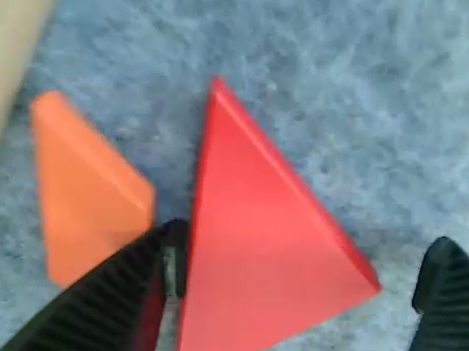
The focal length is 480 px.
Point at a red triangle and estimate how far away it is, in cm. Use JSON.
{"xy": [275, 266], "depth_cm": 11.3}
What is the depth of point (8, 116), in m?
0.110
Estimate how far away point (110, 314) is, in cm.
9.0
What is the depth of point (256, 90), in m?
0.104
